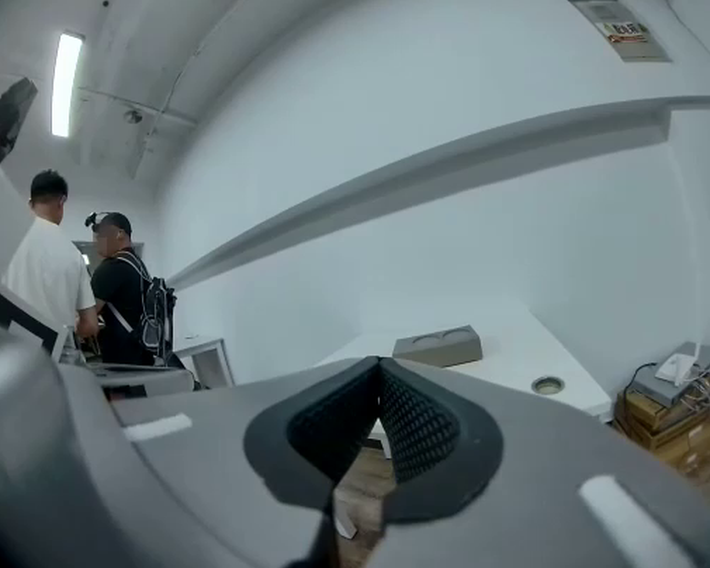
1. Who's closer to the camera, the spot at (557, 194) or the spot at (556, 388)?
The spot at (556, 388).
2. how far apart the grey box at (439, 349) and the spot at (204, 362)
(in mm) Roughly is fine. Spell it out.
Two thousand seven hundred three millimetres.
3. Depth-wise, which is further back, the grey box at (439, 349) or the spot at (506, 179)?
The spot at (506, 179).
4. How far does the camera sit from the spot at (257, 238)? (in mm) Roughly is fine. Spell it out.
One thousand four hundred ninety-five millimetres.
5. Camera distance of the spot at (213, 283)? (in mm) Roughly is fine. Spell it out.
One thousand nine hundred sixty millimetres.
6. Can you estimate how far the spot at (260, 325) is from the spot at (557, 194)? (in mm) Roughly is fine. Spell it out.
One thousand nine hundred thirty-nine millimetres.
